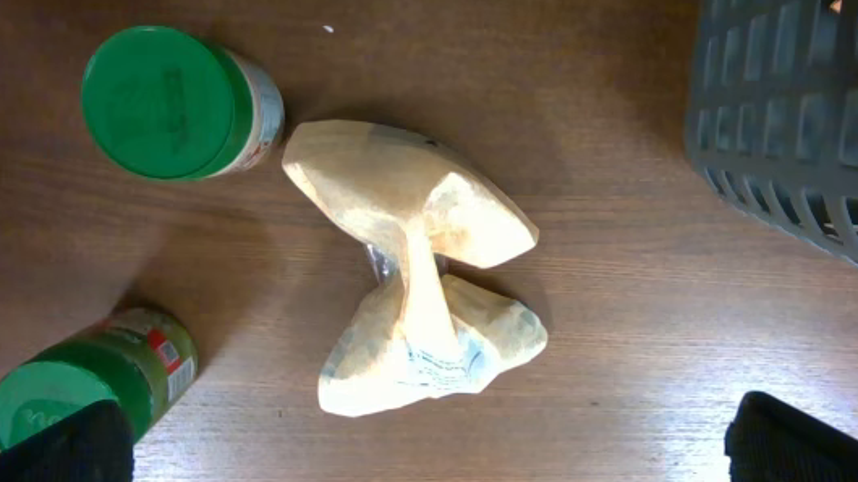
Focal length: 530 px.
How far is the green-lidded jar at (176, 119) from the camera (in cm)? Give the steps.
Physical span ~ 6.5 cm
Opposite edges: (152, 179), (207, 42)
Span in the image = sqrt((207 - 152)**2 + (179 - 42)**2) = 148 px
Depth = focal length * physical span / span in the image = 530 * 6.5 / 148 = 23.3 cm
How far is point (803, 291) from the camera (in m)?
0.346
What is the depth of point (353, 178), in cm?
26.3
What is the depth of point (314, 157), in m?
0.276
